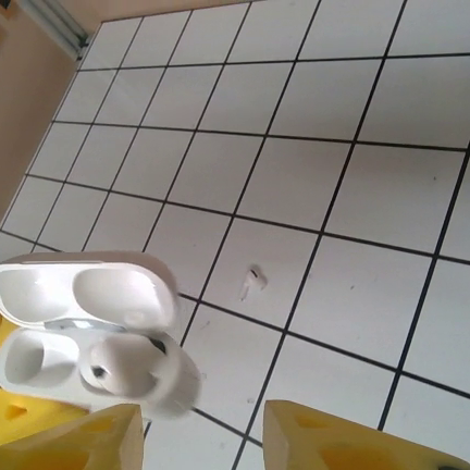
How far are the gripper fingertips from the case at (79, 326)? roughly 1.9 in
